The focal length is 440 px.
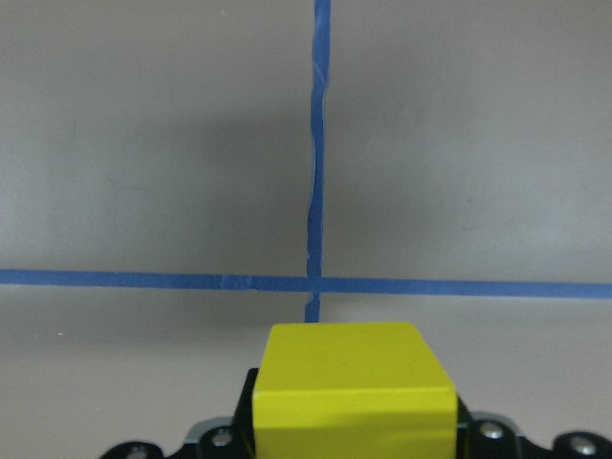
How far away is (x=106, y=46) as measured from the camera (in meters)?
0.28

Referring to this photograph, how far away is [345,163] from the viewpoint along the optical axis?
0.29m

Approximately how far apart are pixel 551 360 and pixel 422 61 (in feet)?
0.70

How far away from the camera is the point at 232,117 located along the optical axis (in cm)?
28.5

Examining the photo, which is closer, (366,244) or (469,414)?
(469,414)

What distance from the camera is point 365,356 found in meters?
0.13

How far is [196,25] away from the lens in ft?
0.92

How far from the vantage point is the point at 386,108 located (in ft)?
0.92

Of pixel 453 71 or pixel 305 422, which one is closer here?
pixel 305 422

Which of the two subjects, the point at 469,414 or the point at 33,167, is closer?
the point at 469,414

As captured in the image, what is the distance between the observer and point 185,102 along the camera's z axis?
28.5 cm

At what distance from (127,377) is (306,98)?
8.78 inches

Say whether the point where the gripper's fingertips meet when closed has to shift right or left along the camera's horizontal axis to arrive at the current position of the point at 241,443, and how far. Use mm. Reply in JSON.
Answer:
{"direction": "left", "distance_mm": 29}

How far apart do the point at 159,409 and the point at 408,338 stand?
230 millimetres

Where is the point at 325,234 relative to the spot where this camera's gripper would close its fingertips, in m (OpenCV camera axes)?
(-0.001, -0.055, 0.131)

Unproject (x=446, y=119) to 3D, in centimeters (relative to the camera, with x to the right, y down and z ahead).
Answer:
(8.7, -7.1, 28.1)

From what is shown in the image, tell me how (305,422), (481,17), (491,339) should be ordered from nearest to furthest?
(305,422) → (481,17) → (491,339)

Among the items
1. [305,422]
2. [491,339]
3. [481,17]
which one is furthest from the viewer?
[491,339]

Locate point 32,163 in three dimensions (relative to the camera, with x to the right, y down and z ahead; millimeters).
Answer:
(-181, -44, 291)

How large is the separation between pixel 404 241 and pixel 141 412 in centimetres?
21.5

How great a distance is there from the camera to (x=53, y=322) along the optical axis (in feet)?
0.99

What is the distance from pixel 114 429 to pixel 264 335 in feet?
0.41

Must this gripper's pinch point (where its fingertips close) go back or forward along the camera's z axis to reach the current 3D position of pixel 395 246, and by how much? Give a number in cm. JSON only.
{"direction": "forward", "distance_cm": 13.0}

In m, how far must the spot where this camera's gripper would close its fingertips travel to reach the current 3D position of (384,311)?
0.14

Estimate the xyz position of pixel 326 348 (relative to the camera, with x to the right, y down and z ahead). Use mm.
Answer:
(6, 36, 137)

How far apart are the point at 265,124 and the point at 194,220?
0.08 metres

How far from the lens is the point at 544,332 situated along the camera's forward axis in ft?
0.96
